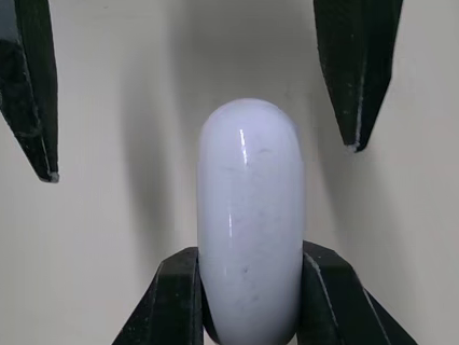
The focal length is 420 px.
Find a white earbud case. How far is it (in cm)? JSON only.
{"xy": [250, 224], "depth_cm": 7.3}
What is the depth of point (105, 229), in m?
0.177
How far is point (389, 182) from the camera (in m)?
0.180
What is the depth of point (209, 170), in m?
0.078
